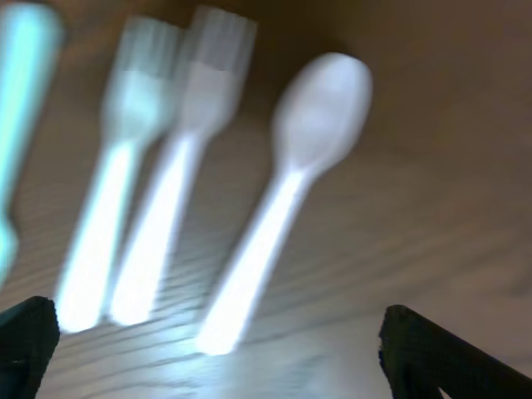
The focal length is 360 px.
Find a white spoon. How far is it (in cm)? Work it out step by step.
Location: (321, 112)
Opposite edges: (211, 353), (348, 56)
Size in pixels = sqrt((348 - 211)**2 + (353 - 56)**2) = 327 px
Physical size ~ 16.5 cm
Distance = focal length * physical size / size in pixels = 360 * 16.5 / 327 = 18.2 cm
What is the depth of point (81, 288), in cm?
18.9
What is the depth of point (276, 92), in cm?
17.1
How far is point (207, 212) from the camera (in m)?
0.181
